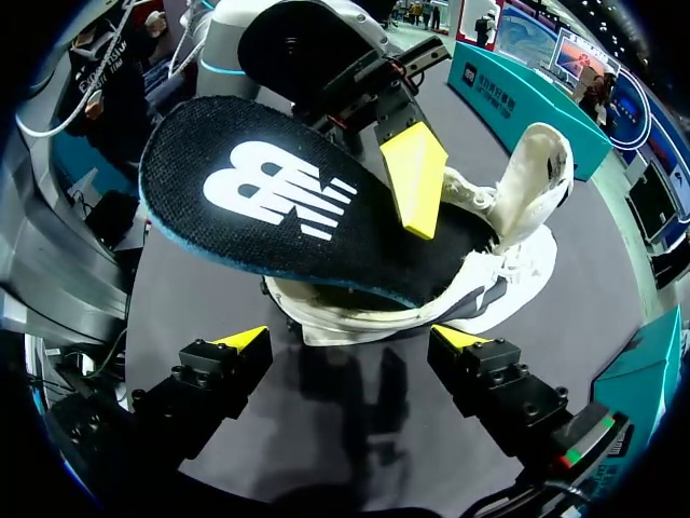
(1) If I drew a straight line from the surface at <224, 321> to the surface at <412, 109>, how long would it be?
Solution: 23.1 cm
(2) If I drew a straight line from the surface at <362, 114> to the surface at <291, 395>, how long would it be?
Solution: 22.3 cm
(3) If I drew a straight line from the surface at <395, 307> to the surface at <400, 177>, how long would it be?
Solution: 7.5 cm
(4) How far away from the viewer does the surface at <400, 177> sit?
Solution: 8.4 cm
(5) I need to know which is nearer the camera, the surface at <224, 321> or the surface at <362, 114>.
Solution: the surface at <362, 114>
(6) depth check: the surface at <412, 109> vs the surface at <291, 395>, which is farther
Solution: the surface at <291, 395>
